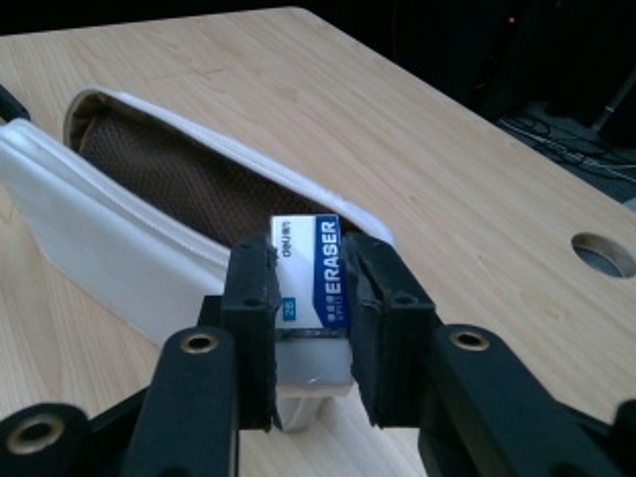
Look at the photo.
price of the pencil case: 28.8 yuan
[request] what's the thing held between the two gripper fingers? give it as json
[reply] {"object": "eraser"}
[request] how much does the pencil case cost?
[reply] the pencil case costs 28.8 yuan.
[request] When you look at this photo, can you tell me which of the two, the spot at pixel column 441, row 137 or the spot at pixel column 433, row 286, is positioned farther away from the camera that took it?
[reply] the spot at pixel column 441, row 137
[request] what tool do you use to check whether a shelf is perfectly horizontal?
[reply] a spirit level
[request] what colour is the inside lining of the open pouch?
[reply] dark brown
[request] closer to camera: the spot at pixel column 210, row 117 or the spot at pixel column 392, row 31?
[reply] the spot at pixel column 210, row 117
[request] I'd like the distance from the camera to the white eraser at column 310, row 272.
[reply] around 0.090 metres
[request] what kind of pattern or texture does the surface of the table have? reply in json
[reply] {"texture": "wood grain"}
